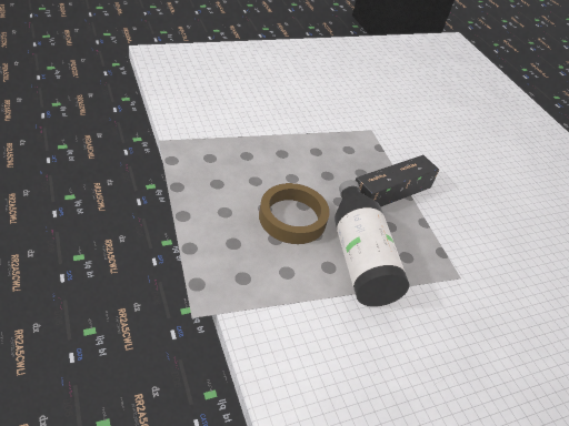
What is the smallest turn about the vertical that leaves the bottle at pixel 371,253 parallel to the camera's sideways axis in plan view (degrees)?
about 81 deg

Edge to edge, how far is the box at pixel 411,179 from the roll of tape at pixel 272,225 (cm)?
about 5.9 cm

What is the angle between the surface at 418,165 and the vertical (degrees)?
about 90 deg

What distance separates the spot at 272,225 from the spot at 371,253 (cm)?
about 14.7 cm

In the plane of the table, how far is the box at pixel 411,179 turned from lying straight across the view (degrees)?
about 33 deg

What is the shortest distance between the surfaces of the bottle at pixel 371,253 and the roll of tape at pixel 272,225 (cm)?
about 0.8 cm

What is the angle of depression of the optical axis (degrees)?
about 45 deg

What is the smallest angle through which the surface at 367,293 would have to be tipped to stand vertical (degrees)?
about 0 deg

